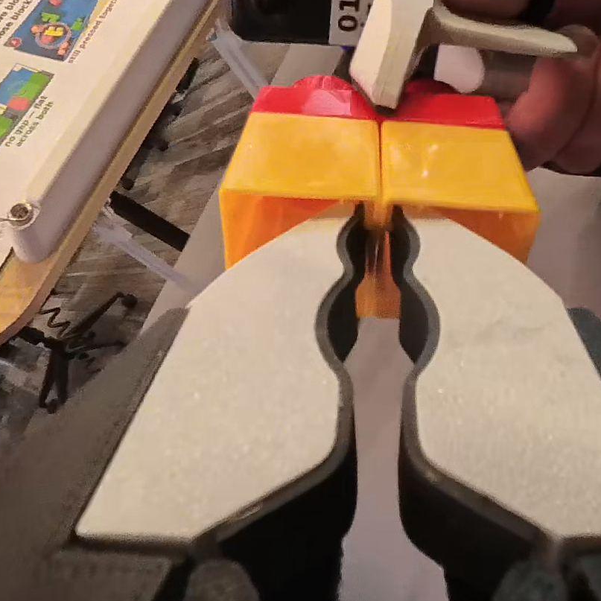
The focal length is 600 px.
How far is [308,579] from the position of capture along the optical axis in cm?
27.6

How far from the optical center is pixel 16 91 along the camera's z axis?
332mm

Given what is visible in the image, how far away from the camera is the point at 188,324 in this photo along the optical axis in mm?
95

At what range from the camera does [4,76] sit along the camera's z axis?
0.336 m

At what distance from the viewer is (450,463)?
0.070 m

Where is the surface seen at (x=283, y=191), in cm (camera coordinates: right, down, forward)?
(-0.2, -2.2, 11.9)

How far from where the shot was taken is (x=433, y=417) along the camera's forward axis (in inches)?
2.98

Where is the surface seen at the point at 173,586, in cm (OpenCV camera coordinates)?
(-1.2, 2.8, 6.4)

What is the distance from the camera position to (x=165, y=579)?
2.53 inches

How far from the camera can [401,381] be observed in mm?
310

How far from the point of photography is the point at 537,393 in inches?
3.02
